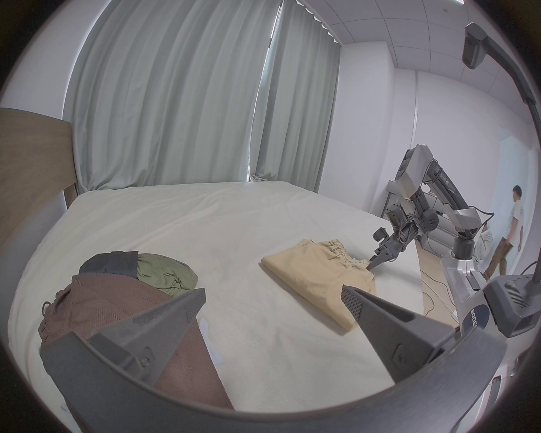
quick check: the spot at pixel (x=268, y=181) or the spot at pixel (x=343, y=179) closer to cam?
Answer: The spot at pixel (x=268, y=181)
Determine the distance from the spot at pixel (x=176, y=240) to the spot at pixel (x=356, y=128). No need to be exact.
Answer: 2.5 metres
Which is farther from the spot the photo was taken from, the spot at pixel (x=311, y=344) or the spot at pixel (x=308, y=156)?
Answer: The spot at pixel (x=308, y=156)
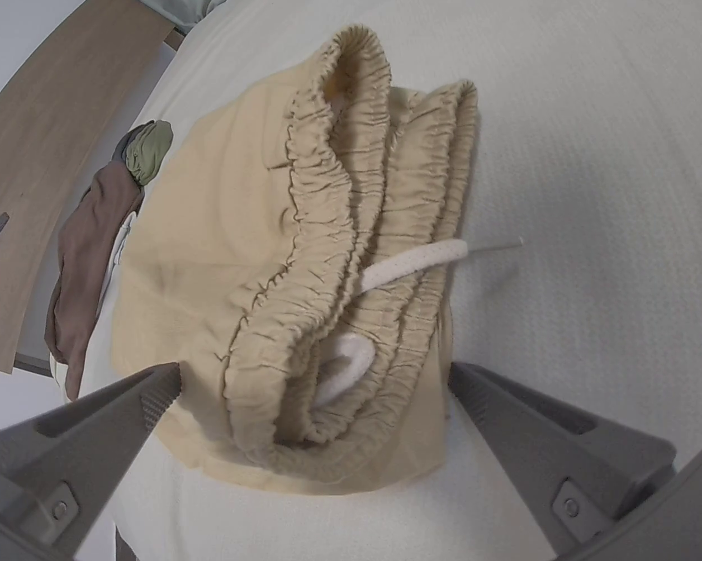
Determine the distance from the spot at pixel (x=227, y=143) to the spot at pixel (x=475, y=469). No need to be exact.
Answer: 0.2 metres
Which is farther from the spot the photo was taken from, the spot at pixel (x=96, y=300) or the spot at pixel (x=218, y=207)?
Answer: The spot at pixel (x=96, y=300)
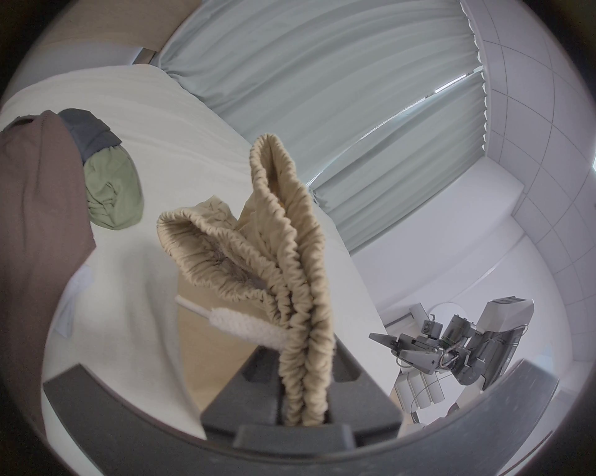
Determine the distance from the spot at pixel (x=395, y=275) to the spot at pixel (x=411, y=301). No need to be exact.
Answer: 0.5 metres
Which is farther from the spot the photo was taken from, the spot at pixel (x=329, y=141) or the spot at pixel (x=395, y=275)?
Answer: The spot at pixel (x=395, y=275)
